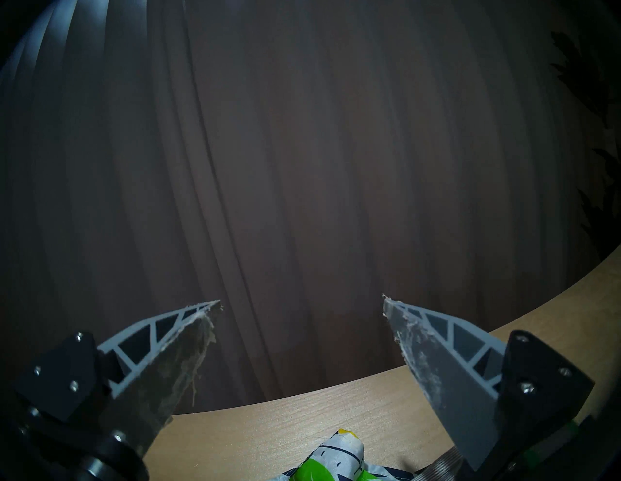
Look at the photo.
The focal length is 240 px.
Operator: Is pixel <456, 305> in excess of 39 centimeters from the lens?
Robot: Yes.
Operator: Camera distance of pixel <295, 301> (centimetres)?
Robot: 82.8 centimeters.
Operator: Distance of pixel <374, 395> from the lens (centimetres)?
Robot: 26.7 centimeters.
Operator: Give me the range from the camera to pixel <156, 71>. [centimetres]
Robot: 66.7 centimeters.
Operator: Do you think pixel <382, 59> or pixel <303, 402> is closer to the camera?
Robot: Pixel <303, 402>.
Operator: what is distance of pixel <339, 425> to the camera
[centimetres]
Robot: 23.7 centimeters.
